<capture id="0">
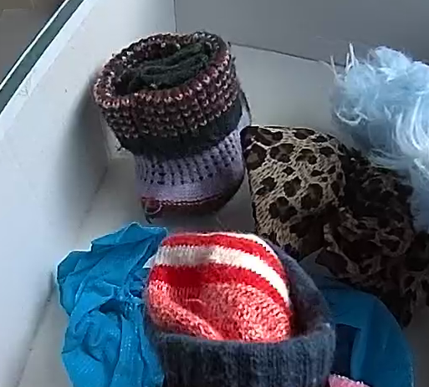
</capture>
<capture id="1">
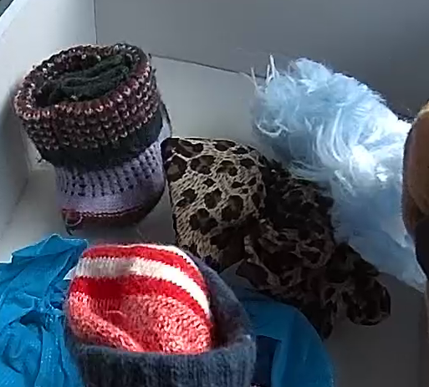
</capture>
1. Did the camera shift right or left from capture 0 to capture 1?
Right
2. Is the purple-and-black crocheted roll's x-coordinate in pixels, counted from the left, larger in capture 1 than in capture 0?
No
